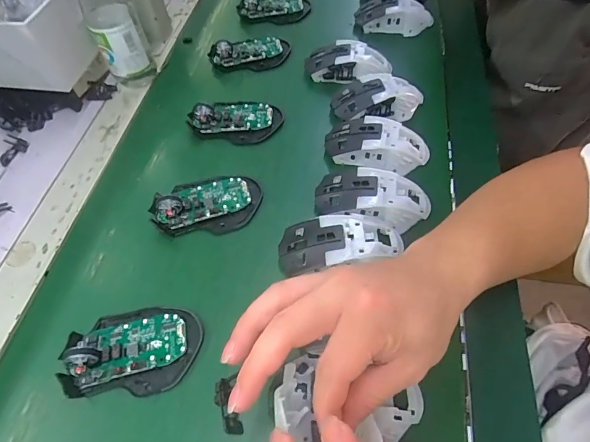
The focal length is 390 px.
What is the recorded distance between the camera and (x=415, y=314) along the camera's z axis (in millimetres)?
220

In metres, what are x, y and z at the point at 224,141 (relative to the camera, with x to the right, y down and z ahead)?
(-0.087, -0.098, 0.482)

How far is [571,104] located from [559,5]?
0.132 meters

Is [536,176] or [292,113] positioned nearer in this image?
[536,176]

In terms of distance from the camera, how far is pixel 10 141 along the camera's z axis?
0.490m

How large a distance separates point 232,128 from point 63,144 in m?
0.221

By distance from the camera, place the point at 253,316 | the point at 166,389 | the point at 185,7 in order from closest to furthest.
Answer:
1. the point at 253,316
2. the point at 166,389
3. the point at 185,7

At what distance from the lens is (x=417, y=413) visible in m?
0.302

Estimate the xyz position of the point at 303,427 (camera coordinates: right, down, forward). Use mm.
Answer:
(6, 133, 254)

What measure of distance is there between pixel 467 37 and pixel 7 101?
640mm

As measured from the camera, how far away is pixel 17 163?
482 millimetres

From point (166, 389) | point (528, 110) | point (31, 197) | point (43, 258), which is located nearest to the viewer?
point (166, 389)

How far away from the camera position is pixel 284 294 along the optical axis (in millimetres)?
245

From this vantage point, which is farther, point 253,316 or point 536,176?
point 536,176

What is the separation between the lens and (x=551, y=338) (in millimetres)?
429

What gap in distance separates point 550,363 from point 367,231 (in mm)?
241

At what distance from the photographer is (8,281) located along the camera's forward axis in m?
0.394

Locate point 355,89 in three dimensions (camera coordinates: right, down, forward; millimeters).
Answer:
(73, -161, 479)

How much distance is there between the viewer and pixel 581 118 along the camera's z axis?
538mm

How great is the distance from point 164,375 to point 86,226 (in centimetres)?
19.4

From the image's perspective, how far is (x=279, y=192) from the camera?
1.446ft

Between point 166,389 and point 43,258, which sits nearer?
point 166,389

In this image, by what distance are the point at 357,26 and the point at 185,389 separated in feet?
1.775
